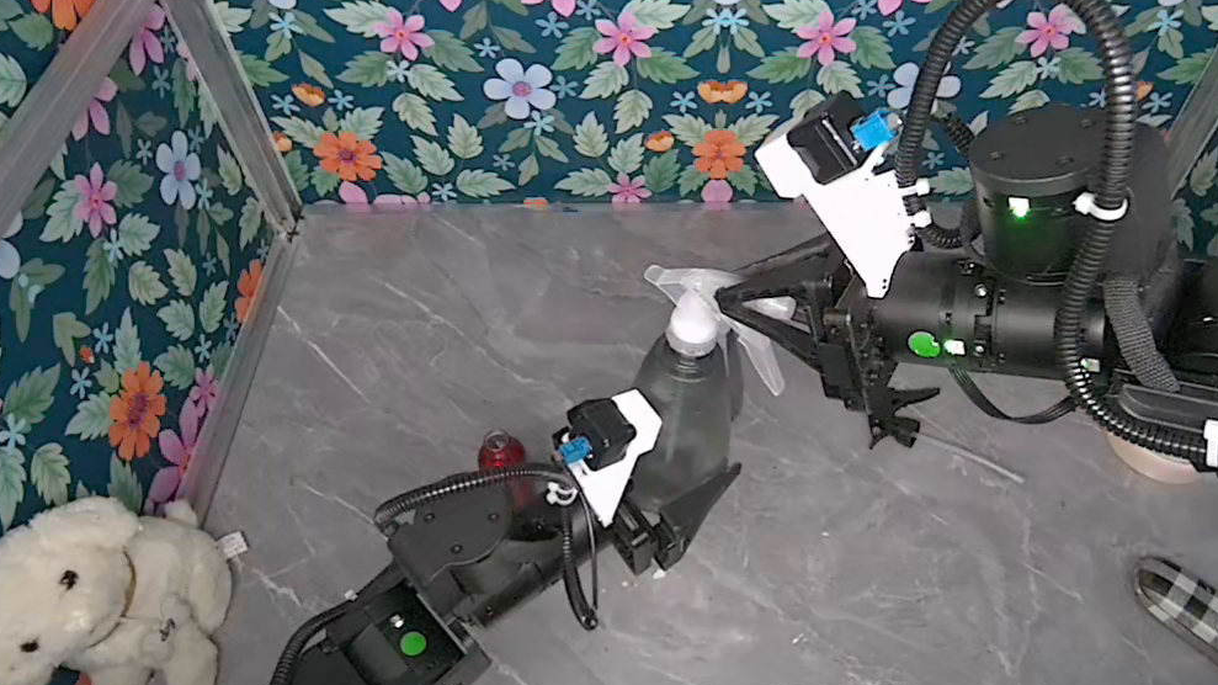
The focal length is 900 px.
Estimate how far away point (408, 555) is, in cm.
51.8
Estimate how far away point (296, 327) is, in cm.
110.6
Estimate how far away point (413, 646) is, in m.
0.555
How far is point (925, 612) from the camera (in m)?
0.887
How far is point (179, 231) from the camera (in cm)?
103.9
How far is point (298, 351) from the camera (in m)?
1.095
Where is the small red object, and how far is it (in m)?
(499, 453), 0.871 m
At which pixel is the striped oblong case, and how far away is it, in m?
(1191, 610), 0.850 m
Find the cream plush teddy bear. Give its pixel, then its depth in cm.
(99, 596), 73.5 cm
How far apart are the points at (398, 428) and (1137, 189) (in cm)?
86.4
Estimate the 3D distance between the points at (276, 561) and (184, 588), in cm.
9.1
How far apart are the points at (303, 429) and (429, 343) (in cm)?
17.1
